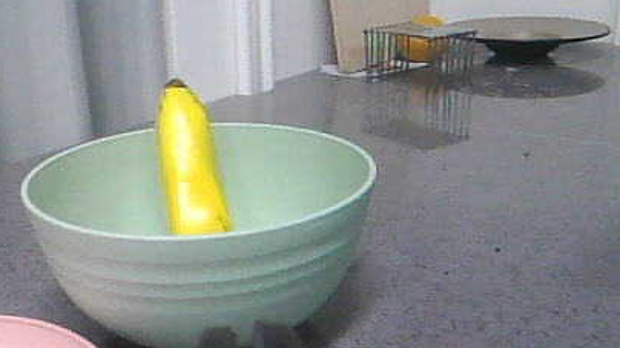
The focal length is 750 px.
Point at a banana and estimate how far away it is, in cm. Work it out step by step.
Pixel: (186, 143)
Edges: (160, 163), (214, 151)
Size in the image = sqrt((214 - 160)**2 + (163 - 151)**2) = 55 px
Actual size ~ 3.5 cm
Distance = focal length * actual size / size in the image = 750 * 3.5 / 55 = 47.7 cm
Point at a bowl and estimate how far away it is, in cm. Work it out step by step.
Pixel: (155, 285)
Edges: (42, 249), (361, 227)
Size in the image = sqrt((361 - 42)**2 + (249 - 227)**2) = 320 px
Actual size ~ 16.1 cm
Distance = focal length * actual size / size in the image = 750 * 16.1 / 320 = 37.7 cm
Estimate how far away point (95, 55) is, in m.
0.850
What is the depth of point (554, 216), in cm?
59.9
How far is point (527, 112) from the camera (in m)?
0.888
